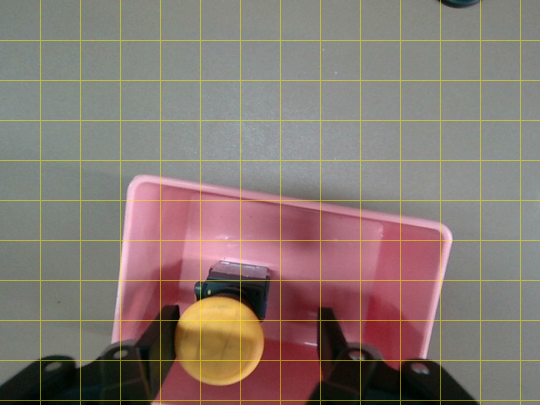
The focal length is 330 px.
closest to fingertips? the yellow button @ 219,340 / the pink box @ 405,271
the yellow button
